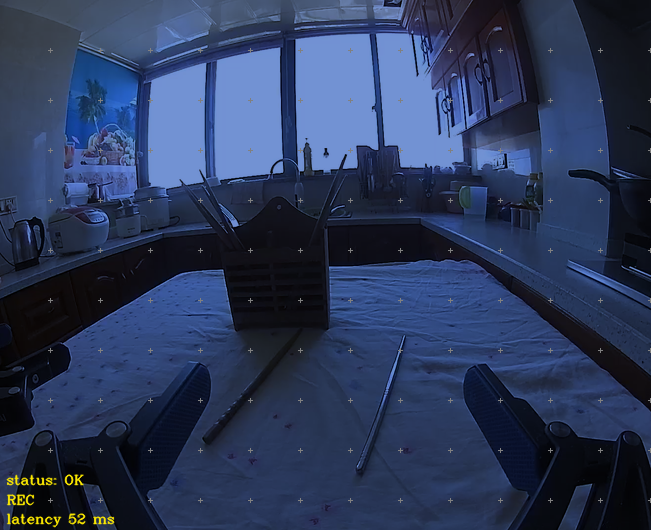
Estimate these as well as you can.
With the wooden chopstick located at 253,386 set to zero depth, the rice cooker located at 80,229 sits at 76.2 cm.
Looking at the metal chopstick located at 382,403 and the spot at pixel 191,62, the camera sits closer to the metal chopstick located at 382,403.
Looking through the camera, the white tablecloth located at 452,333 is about 37.3 cm away.
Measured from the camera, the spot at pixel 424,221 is 134.5 cm away.
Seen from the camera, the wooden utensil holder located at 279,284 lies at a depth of 41.2 cm.
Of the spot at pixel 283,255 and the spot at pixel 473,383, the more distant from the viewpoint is the spot at pixel 283,255.
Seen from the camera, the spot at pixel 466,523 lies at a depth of 11.7 cm.
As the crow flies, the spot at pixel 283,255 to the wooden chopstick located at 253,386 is 18.1 cm.
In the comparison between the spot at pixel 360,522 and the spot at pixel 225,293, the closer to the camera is the spot at pixel 360,522.
